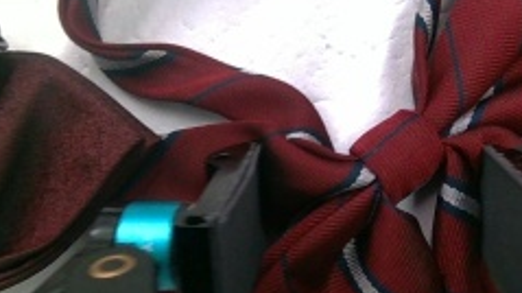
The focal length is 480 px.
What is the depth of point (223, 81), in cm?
10.9
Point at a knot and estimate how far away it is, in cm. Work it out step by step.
Pixel: (398, 149)
Edge pixels: (379, 125), (427, 181)
Size in the image = sqrt((427 - 379)**2 + (181 - 125)**2) = 74 px
Actual size ~ 1.6 cm
Distance from the camera = focal length * actual size / size in the image = 480 * 1.6 / 74 = 10.4 cm
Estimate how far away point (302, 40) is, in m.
0.117
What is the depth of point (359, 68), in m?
0.116
